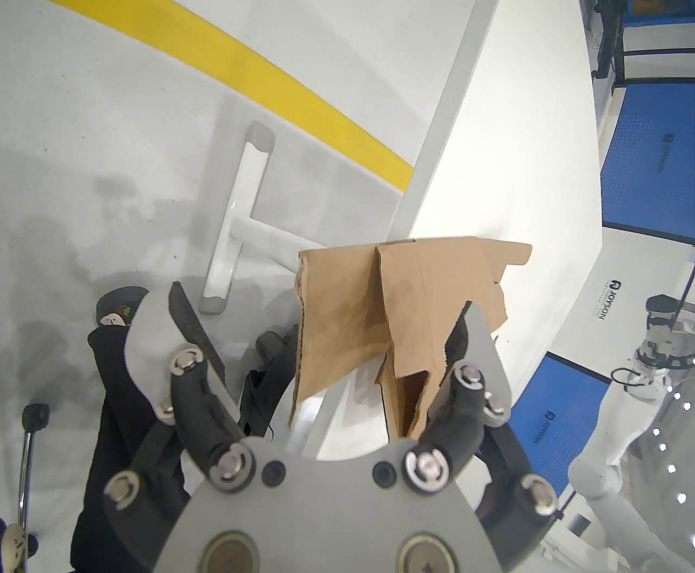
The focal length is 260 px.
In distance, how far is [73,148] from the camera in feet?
1.49

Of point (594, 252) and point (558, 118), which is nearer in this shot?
point (558, 118)

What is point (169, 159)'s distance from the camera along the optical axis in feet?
1.80

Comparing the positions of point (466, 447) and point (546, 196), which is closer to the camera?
point (466, 447)

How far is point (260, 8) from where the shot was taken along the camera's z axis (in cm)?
53.9

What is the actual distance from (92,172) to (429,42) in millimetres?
1103

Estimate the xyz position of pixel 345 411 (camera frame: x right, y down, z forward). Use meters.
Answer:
(0.009, 0.082, 0.177)

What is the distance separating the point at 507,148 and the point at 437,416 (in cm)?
19.7

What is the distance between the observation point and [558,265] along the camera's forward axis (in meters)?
0.46

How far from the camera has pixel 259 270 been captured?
29.78 inches

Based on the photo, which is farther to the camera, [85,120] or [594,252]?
[594,252]

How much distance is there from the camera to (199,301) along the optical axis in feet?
2.25

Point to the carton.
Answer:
(381,304)

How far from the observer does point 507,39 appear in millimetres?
138

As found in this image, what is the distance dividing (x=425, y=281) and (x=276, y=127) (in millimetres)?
679

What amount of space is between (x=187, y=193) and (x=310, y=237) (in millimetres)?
358

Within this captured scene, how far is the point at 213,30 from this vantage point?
0.51 metres

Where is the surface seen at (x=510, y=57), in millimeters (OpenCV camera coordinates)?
(108, -142, 145)
